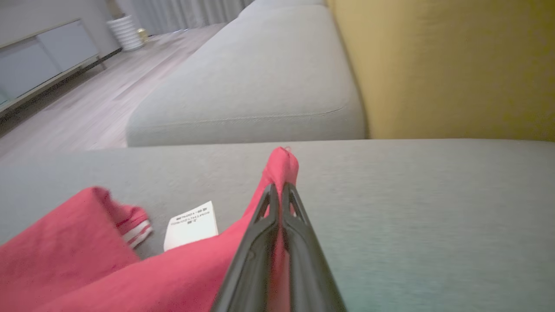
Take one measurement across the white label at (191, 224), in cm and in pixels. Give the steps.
True size ≈ 4.8 cm
Edges: (166, 232), (215, 217)
Size in pixels = sqrt((215 - 166)^2 + (232 - 217)^2) = 51 px
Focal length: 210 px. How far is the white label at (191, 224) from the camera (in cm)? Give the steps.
Depth = focal length * true size / size in pixels = 210 * 4.8 / 51 = 19.8 cm
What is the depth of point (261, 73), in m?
0.493
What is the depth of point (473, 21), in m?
0.233
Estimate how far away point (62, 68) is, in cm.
183.2
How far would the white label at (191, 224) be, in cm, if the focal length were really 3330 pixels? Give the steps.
Depth = focal length * true size / size in pixels = 3330 * 4.8 / 51 = 313.4 cm
